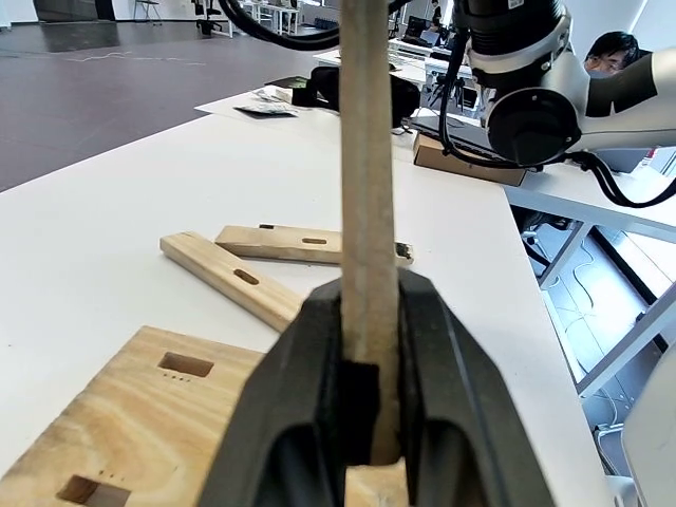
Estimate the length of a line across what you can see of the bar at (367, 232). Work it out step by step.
True size ≈ 1.2 cm
Edges: (341, 232), (394, 232)
Size in pixels = 394 - 341 = 53 px
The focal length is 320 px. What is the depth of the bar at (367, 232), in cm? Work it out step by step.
Distance = focal length · true size / size in pixels = 320 · 1.2 / 53 = 7.2 cm
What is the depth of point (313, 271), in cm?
35.3
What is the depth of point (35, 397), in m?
0.217
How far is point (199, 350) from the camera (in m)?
0.237
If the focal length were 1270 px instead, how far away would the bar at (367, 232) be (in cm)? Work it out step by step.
Distance = focal length · true size / size in pixels = 1270 · 1.2 / 53 = 28.8 cm
